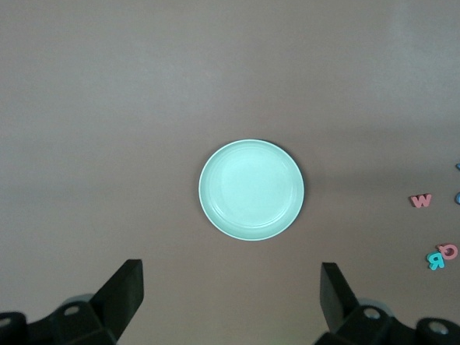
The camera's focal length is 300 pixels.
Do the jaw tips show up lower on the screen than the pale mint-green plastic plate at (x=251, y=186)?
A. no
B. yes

B. yes

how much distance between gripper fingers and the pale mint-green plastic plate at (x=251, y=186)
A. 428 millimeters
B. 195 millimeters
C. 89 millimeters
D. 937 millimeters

A. 428 millimeters

